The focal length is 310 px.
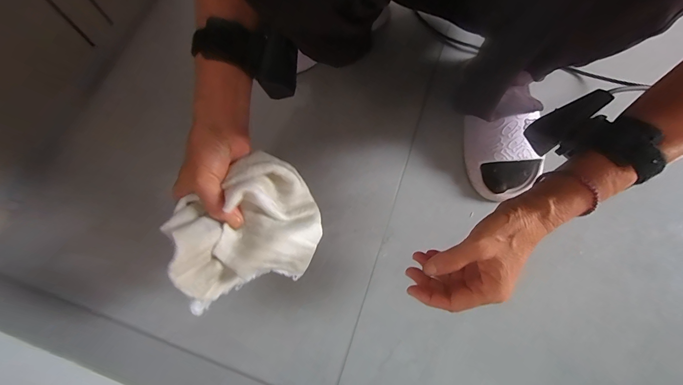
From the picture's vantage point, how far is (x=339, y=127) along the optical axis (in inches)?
17.86

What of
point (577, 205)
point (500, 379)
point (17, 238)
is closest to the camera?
point (577, 205)

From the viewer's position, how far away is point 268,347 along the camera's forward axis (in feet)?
1.198

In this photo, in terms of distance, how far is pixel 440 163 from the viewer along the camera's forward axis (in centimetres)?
43.3

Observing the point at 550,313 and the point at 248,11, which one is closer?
the point at 248,11

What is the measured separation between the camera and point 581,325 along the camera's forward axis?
37.5 cm

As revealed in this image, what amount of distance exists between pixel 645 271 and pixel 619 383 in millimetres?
142

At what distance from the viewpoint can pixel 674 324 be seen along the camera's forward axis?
375 mm

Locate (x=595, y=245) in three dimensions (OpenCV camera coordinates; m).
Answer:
(0.329, 0.068, 0.405)

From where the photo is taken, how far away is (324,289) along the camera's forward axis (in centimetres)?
38.2

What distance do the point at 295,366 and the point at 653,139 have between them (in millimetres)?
392

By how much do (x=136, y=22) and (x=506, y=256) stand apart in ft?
2.047

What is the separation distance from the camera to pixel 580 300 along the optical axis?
38.5 cm

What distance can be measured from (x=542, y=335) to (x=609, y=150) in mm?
238

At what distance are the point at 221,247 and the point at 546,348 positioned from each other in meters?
0.385

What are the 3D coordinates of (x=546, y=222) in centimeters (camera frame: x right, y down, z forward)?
(16.5, 2.4, 25.2)

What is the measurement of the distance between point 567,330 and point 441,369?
0.162 meters

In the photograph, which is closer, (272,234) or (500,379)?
(272,234)

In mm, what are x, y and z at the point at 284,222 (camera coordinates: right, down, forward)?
(-56, 29, 305)

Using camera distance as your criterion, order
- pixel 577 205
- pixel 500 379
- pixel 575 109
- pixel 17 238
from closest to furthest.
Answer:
pixel 577 205 → pixel 575 109 → pixel 500 379 → pixel 17 238

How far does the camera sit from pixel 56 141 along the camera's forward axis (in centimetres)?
43.9

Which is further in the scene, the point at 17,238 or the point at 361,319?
the point at 17,238

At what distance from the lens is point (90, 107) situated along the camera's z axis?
1.543ft
